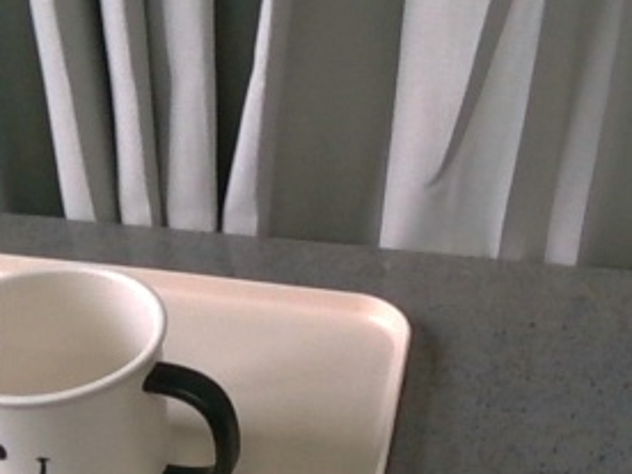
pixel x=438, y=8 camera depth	49.8cm.
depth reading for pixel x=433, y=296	55.5cm.
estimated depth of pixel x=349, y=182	60.2cm.
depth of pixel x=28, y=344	41.4cm.
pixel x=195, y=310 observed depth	53.7cm.
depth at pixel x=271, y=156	58.6cm.
